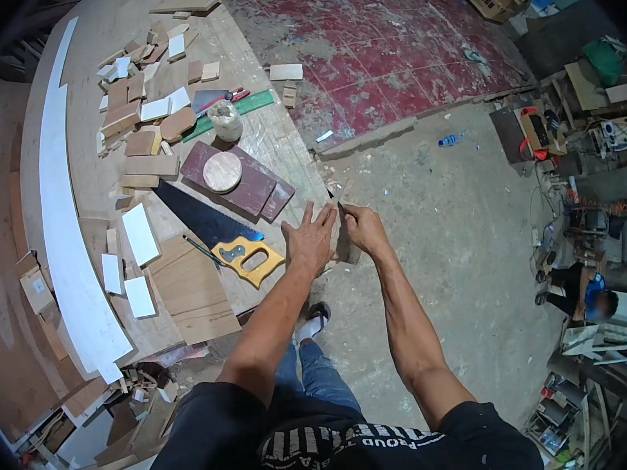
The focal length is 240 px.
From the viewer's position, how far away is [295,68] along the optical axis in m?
1.114

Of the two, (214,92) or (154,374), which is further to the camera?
(154,374)

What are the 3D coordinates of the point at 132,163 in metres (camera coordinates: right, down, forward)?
(-0.487, -0.197, 0.494)

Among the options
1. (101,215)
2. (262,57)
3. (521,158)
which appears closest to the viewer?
(101,215)

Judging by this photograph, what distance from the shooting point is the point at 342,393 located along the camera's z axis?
1.943 feet

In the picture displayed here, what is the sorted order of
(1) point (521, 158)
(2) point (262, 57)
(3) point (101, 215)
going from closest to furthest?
(3) point (101, 215) → (2) point (262, 57) → (1) point (521, 158)

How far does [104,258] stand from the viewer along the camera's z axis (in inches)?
18.49

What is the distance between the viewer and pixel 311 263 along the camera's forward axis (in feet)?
1.449

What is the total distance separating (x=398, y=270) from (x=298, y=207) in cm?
28.0

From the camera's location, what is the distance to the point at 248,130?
55.2 centimetres

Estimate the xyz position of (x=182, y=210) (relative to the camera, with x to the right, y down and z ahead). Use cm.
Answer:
(-32.5, -6.4, 53.3)

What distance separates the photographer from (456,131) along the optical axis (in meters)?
1.379

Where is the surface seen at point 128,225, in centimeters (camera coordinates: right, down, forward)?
(-48.1, -3.0, 49.1)

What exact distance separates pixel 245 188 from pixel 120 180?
38.8 cm

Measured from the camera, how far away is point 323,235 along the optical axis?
0.503 m

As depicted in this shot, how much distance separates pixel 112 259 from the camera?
465 millimetres

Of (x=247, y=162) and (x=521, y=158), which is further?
(x=521, y=158)

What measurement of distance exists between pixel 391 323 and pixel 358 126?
109.3 cm

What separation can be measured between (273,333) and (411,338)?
220 millimetres

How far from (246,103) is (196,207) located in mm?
299

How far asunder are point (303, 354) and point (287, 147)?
870 millimetres

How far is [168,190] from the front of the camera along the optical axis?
0.527 m

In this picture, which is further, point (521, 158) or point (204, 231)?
point (521, 158)
